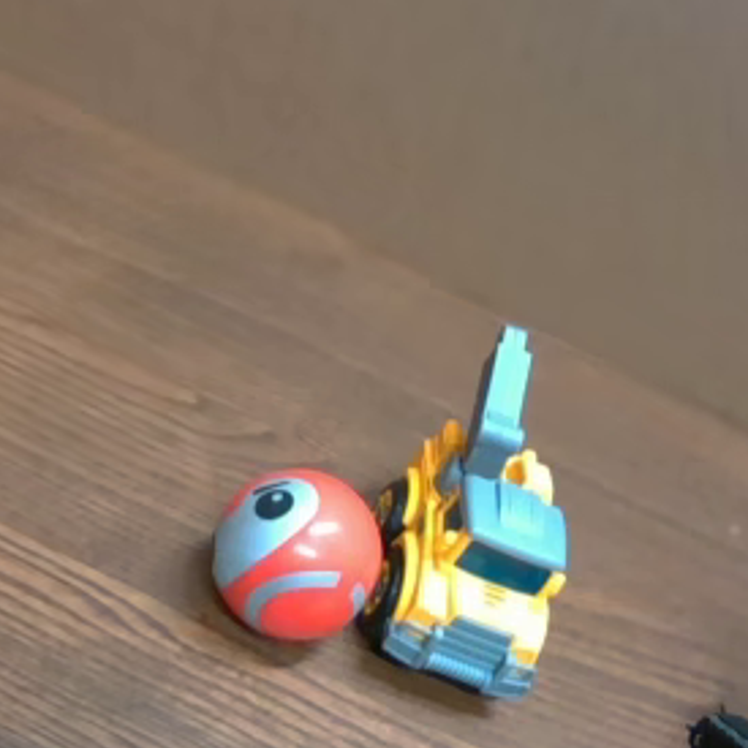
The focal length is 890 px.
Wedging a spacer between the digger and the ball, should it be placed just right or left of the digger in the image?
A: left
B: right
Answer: A
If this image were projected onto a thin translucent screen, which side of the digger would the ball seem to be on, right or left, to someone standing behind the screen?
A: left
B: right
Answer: B
